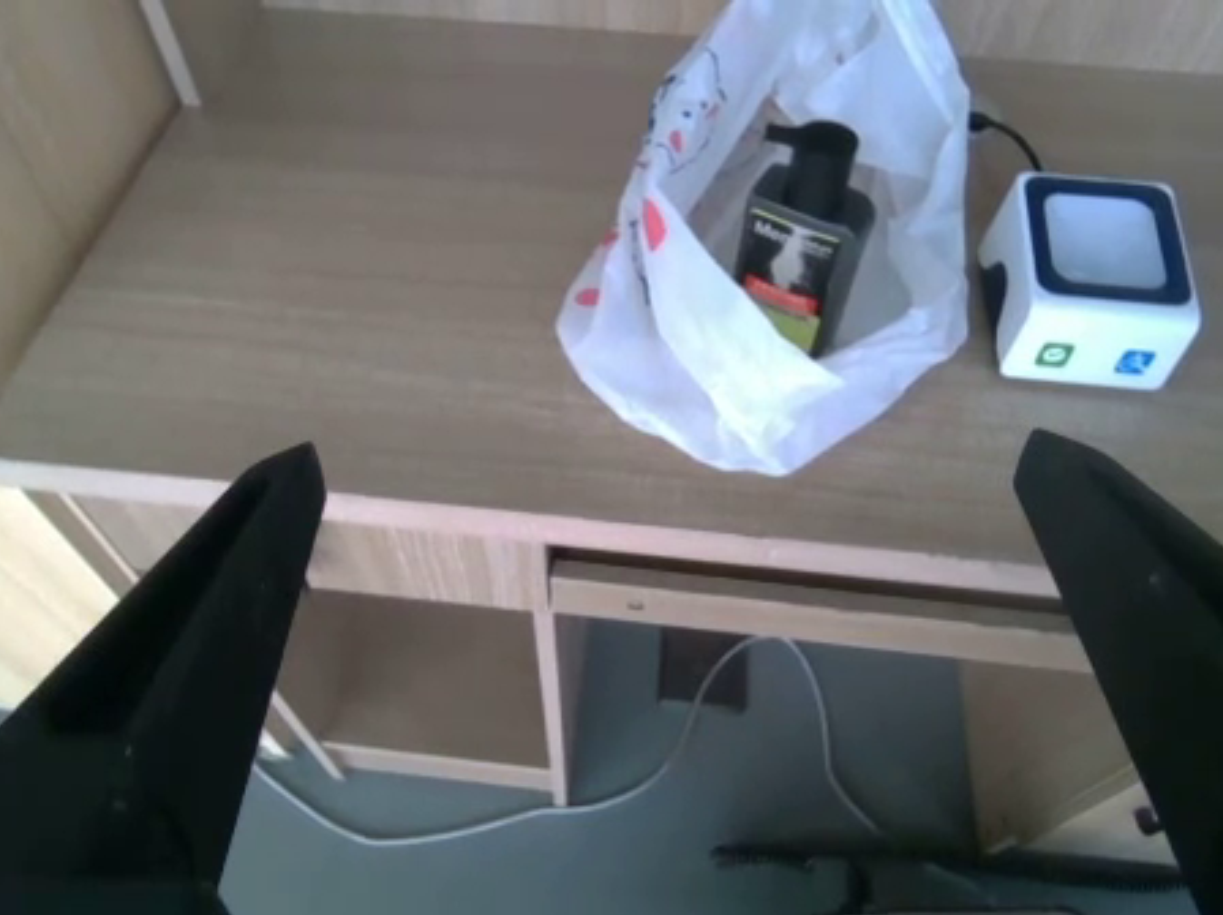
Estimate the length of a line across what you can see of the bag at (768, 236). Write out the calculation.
Real size: about 20.7 cm
Opposite edges: (618, 234), (966, 240)
Apparent size = sqrt((966 - 618)^2 + (240 - 234)^2) = 348 px
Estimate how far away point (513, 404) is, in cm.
49.9
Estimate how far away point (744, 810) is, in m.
1.05
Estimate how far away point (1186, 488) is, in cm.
47.5
